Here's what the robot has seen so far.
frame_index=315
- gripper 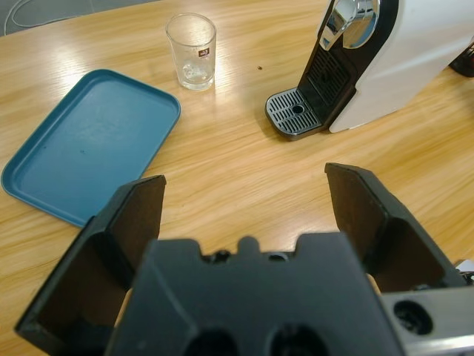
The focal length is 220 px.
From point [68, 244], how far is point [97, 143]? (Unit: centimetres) 14.8 cm
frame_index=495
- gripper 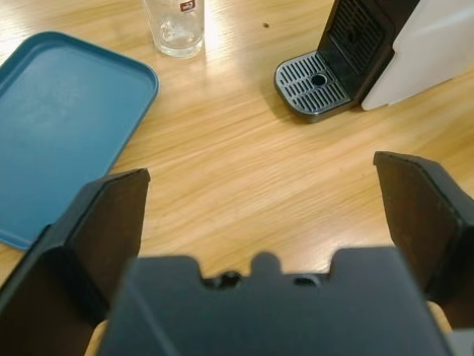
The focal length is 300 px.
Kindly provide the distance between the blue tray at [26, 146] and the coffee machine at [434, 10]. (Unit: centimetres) 41.3 cm
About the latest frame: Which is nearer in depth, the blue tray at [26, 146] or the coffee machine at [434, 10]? The coffee machine
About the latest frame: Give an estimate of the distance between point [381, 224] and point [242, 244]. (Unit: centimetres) 15.8 cm
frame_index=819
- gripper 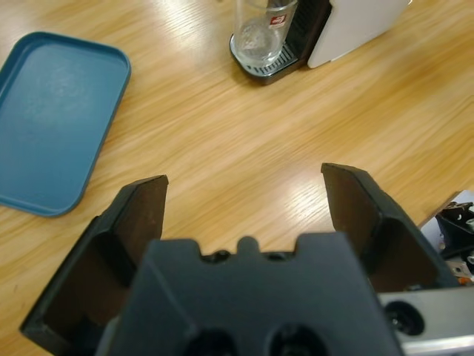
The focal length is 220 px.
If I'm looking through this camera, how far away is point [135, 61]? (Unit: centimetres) 31.2 cm
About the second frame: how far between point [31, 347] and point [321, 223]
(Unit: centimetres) 29.1 cm
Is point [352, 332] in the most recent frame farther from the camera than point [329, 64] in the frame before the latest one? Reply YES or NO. NO
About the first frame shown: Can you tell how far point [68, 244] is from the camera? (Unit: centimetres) 27.9 cm
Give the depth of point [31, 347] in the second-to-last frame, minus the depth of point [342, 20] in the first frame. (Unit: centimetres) -16.0 cm
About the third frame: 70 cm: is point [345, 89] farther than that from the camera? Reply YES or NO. NO
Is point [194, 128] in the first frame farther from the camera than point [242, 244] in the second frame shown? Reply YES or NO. YES
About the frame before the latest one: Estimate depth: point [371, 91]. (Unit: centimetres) 34.3 cm
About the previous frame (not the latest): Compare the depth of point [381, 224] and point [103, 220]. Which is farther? Point [381, 224]
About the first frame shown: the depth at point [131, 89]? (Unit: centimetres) 36.8 cm
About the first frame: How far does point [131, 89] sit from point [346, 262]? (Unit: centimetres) 42.4 cm
